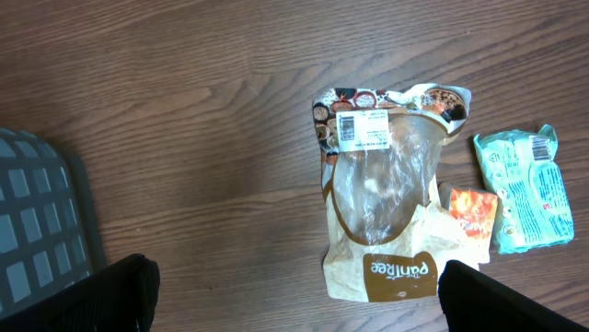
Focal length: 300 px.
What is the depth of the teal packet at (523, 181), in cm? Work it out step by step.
True size ≈ 11.7 cm
Opposite edges: (513, 130), (536, 246)
Size in the image = √((536 − 513)² + (246 − 130)²) = 118 px
Distance = focal length × true size / size in the image = 300 × 11.7 / 118 = 29.7 cm
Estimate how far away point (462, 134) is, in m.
0.316
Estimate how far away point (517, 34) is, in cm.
30.7
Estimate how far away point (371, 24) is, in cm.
31.0
